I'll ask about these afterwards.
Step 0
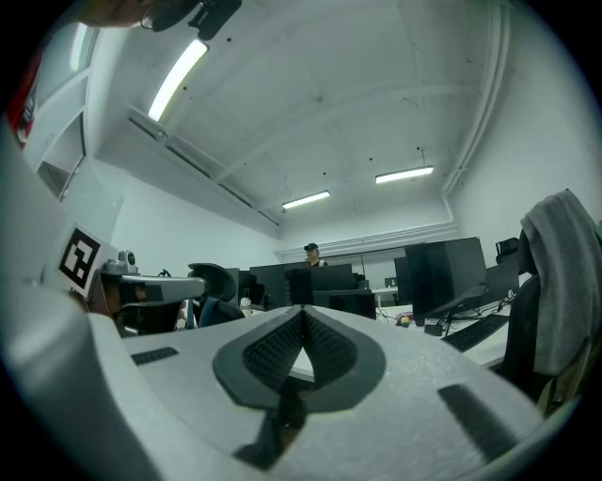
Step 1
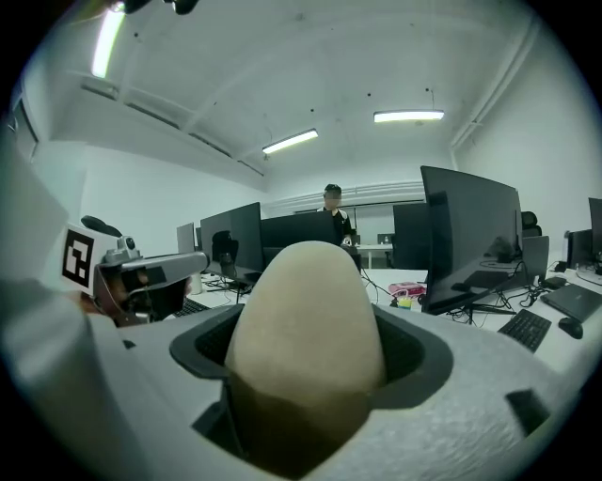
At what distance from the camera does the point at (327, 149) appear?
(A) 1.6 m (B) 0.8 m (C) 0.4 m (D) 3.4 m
D
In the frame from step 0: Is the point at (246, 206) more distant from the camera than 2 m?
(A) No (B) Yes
B
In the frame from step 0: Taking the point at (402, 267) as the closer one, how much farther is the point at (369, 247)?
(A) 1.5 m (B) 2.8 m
B
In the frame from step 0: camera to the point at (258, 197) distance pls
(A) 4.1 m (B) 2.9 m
A
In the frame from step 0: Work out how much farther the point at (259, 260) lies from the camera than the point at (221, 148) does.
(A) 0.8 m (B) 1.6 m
B
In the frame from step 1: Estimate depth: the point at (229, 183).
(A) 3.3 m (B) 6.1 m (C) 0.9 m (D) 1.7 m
A
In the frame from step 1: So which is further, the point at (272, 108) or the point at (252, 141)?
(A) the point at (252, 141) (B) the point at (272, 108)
A
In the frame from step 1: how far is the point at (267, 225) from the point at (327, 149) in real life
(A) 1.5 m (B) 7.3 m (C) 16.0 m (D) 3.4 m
D
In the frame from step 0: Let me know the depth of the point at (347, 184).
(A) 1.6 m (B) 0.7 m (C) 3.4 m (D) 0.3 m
C
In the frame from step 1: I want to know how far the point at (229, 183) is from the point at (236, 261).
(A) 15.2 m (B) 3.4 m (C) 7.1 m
B
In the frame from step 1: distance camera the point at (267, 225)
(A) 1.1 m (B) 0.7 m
A
